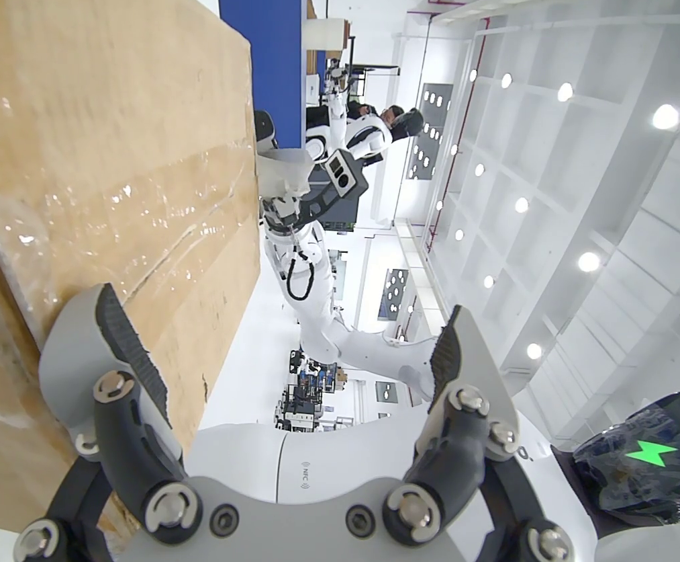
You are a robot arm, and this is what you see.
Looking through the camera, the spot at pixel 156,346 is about 0.5 feet away.
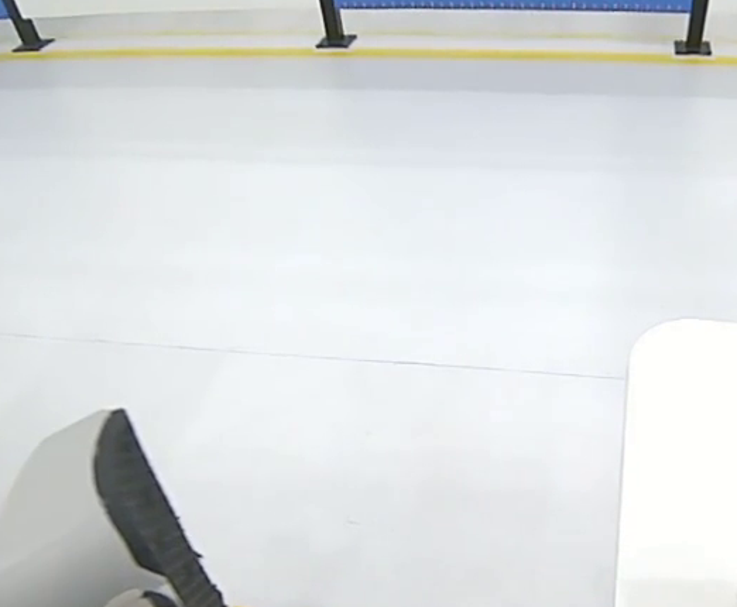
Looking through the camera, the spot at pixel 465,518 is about 3.8 feet away.
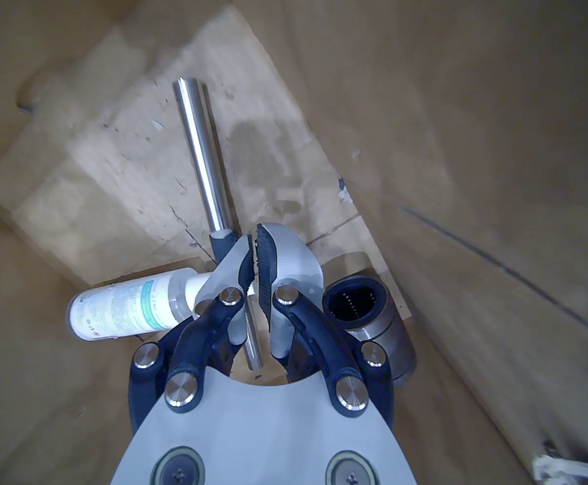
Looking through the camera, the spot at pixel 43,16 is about 0.2 feet away.
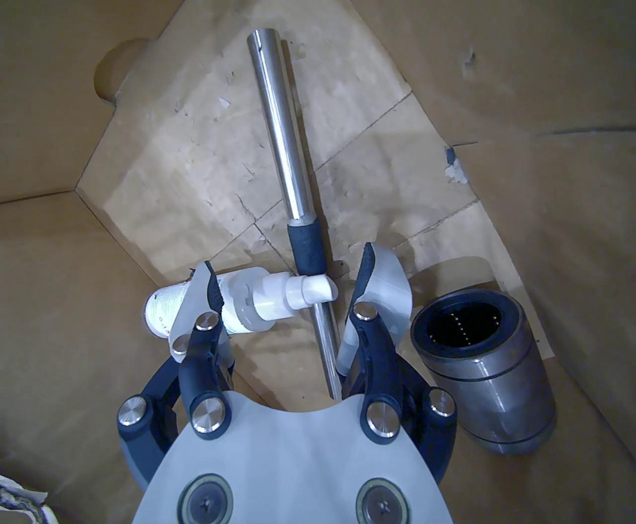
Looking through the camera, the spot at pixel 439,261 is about 0.4 feet away.
